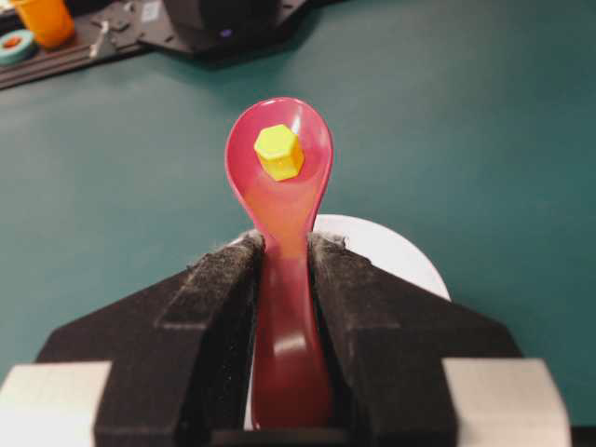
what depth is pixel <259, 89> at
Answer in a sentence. Looking through the camera, pixel <259, 89> is about 58.4 cm away.
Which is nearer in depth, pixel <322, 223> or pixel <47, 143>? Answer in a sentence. For pixel <322, 223> versus pixel <47, 143>, closer to the camera is pixel <322, 223>.
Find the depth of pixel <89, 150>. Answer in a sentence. The picture puts pixel <89, 150> at a depth of 56.8 cm.
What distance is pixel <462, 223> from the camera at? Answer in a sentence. Pixel <462, 223> lies at roughly 42.6 cm from the camera.
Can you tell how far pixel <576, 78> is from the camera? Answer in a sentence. The camera sees pixel <576, 78> at a depth of 50.9 cm.
